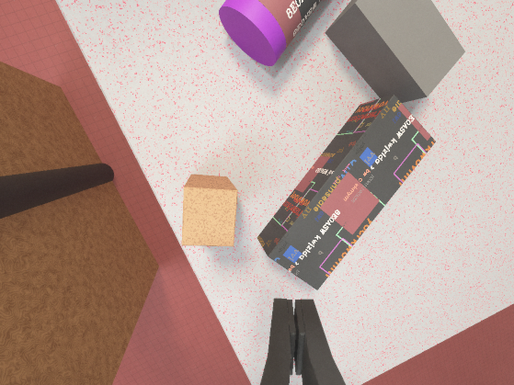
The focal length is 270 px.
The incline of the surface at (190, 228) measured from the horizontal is 0 degrees.
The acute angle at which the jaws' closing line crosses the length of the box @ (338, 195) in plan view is 53 degrees.
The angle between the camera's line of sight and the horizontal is 76 degrees.
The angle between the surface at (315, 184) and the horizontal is 90 degrees.
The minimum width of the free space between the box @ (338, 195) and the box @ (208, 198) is 1.8 in.
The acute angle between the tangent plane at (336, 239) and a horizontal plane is 0 degrees.
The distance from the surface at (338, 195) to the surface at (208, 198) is 5.1 in.
